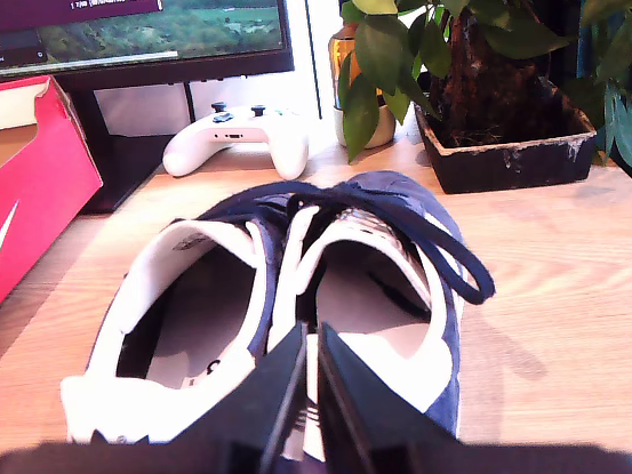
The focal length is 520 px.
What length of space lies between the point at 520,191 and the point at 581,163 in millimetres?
49

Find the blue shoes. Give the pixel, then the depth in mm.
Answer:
[284, 295], 233 mm

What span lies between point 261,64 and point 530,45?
0.209 m

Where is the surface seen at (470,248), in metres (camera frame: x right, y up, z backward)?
(0.110, -0.008, -0.374)

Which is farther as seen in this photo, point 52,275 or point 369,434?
point 52,275

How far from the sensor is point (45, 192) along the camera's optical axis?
413 mm

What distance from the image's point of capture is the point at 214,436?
7.9 centimetres

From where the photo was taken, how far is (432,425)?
0.085 meters

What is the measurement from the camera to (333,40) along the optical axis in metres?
0.497

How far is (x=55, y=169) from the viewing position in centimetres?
42.8

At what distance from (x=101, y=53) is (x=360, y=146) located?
0.823 ft

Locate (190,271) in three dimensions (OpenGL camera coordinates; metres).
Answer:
(-0.068, -0.018, -0.278)

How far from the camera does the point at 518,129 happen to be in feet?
1.562

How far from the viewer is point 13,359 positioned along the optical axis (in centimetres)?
33.5

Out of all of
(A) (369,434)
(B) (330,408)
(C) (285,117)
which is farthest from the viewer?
(C) (285,117)

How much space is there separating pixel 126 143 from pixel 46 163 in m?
0.220

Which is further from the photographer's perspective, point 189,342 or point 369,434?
point 189,342

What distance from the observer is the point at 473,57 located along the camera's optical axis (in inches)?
17.48
